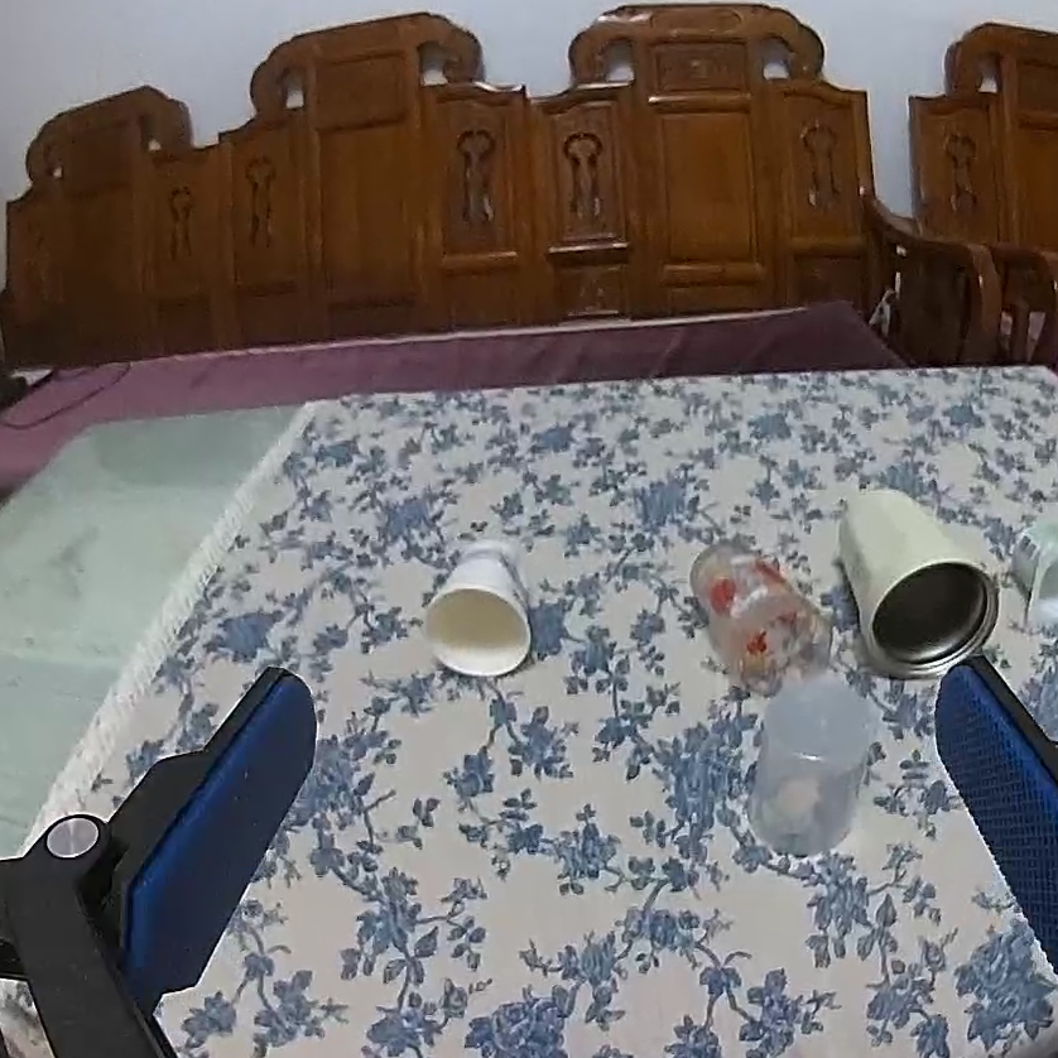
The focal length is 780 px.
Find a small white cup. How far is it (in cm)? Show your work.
Pixel: (477, 621)
Edge pixels: (428, 609), (527, 609)
Size in pixels = 527 - 428 = 99 px
Physical size: about 6.5 cm
Depth = focal length * physical size / size in pixels = 780 * 6.5 / 99 = 51.2 cm
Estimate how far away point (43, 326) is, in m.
1.551
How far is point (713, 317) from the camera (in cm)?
153.3
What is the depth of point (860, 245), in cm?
153.3
